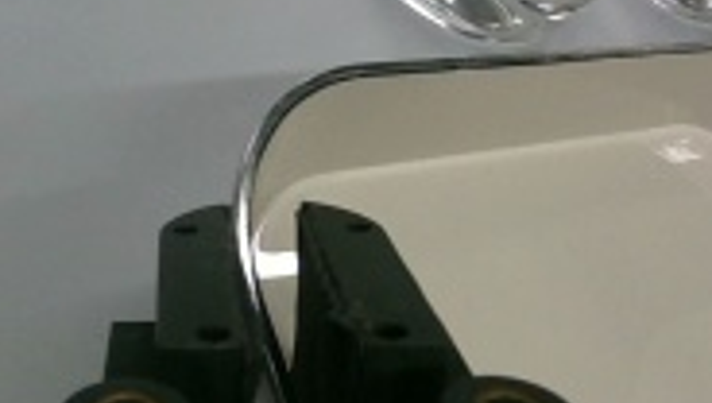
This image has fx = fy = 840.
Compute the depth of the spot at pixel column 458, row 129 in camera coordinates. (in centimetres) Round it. 17 centimetres
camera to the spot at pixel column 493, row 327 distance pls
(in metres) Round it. 0.17 metres
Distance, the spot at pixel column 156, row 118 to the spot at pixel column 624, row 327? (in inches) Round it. 4 inches
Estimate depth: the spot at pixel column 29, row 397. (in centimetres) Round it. 12 centimetres
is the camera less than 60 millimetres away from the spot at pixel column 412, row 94 nope
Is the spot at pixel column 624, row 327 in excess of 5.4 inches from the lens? yep
